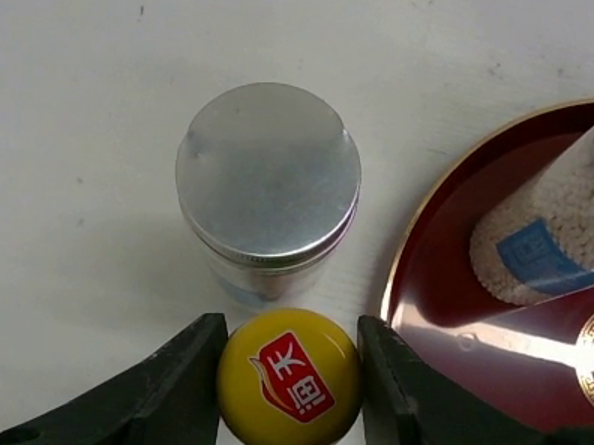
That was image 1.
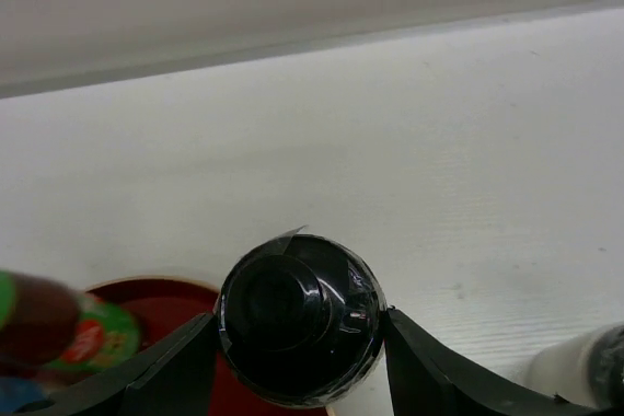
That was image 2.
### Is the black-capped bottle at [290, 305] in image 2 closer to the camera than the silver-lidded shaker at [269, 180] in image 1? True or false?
true

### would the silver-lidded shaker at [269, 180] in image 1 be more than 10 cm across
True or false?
false

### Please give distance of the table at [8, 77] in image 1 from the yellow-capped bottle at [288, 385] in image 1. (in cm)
30.2 cm

